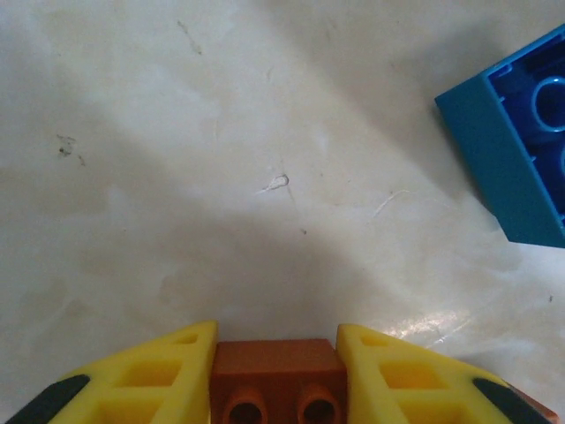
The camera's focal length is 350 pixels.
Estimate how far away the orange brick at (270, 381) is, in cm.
8.0
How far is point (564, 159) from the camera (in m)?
0.084
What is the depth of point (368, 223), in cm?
10.1
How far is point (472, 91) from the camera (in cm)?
8.5
